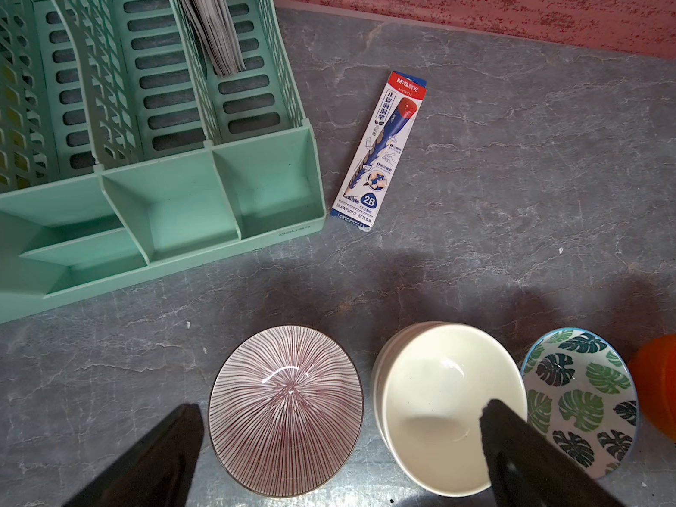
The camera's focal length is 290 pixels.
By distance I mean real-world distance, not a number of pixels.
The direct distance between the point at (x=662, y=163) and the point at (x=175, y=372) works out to 64.4 cm.
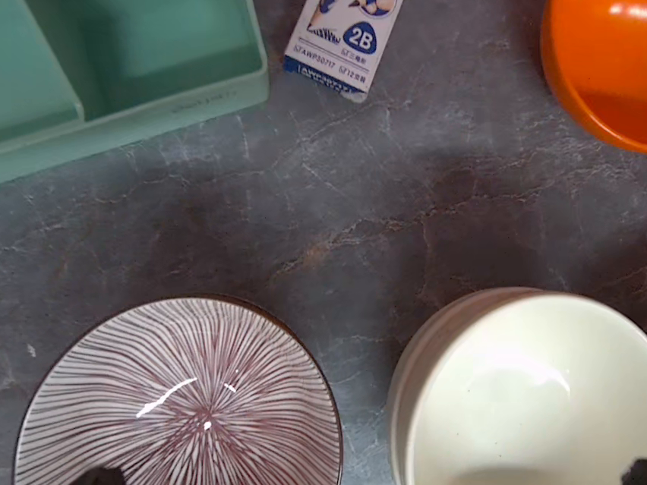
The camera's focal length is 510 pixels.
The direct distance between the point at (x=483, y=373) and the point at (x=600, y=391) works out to 5.1 cm.
